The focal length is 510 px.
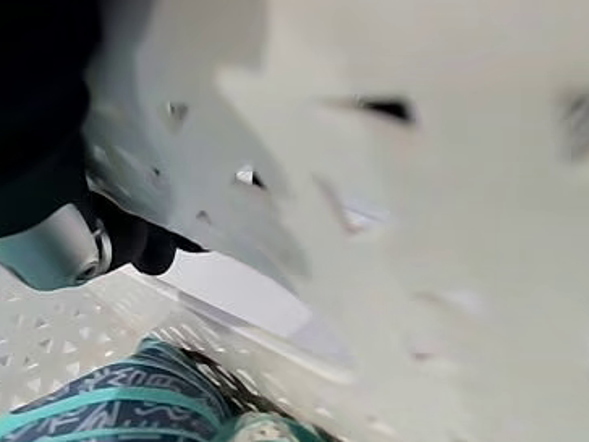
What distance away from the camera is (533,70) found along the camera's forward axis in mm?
40

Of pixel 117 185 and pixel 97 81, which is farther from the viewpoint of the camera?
pixel 117 185

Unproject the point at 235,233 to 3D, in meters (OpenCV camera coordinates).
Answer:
(-0.008, 0.002, 0.069)

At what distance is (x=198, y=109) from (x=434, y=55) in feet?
0.085

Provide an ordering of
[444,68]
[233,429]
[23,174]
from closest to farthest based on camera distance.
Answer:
[444,68]
[23,174]
[233,429]

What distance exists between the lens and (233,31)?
1.83 inches

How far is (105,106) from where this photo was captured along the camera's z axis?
0.063m

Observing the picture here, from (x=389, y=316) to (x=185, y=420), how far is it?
0.070 m

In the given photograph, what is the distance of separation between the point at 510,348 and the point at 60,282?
0.082 meters

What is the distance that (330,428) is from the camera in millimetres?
110

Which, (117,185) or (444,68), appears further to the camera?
(117,185)

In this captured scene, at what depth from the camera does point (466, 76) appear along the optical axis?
4.1cm

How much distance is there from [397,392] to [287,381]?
0.125 ft

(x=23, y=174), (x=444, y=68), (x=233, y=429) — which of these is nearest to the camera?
(x=444, y=68)

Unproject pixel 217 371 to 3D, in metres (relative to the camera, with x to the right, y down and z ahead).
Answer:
(-0.022, 0.043, 0.141)

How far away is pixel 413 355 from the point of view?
0.225ft

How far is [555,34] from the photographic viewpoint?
37 millimetres

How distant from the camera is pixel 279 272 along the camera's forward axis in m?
0.068

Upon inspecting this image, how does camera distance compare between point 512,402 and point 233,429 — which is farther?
point 233,429

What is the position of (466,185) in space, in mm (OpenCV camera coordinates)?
(15, -3, 46)

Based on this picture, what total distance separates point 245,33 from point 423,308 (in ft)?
0.121

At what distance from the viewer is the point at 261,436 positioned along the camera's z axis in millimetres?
107
